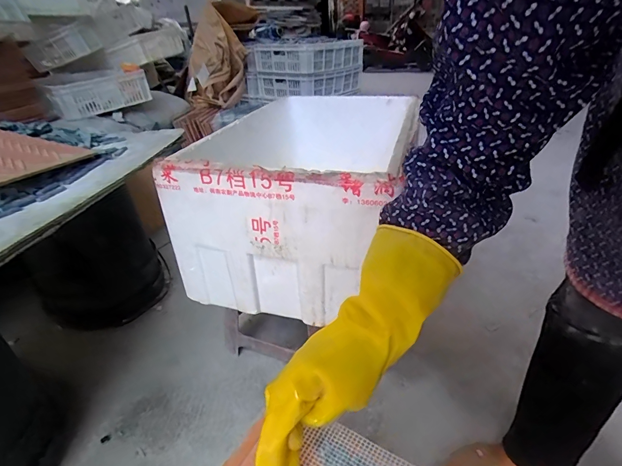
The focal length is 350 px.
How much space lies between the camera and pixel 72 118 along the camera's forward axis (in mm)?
1493

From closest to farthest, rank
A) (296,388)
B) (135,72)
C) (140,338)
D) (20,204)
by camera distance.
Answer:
(296,388) → (20,204) → (140,338) → (135,72)

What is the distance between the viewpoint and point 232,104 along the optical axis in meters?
2.419

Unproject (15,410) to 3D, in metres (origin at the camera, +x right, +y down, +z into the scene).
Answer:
(-0.485, 0.292, 0.579)

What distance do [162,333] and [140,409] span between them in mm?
226

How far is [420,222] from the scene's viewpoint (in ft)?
1.078

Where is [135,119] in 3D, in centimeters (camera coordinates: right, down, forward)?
(-87.5, -56.6, 176.2)

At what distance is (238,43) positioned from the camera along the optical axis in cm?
202.2

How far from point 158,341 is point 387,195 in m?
0.778

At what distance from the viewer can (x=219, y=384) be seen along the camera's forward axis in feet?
2.676

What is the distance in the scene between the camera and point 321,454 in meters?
0.347

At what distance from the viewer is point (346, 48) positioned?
204.8 cm

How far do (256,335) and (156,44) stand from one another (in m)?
2.141

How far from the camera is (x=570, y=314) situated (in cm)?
47.2

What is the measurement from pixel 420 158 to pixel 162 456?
0.721 m

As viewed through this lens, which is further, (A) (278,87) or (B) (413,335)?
(A) (278,87)

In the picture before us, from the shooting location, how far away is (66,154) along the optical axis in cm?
76.8

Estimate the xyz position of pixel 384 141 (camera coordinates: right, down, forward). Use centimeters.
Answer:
(21.1, -26.1, 100.6)

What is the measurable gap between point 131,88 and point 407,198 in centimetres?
191.9

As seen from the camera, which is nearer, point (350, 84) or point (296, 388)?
point (296, 388)

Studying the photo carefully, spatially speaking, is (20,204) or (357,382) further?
(20,204)

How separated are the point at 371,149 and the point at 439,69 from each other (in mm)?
683

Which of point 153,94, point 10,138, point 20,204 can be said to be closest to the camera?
point 20,204
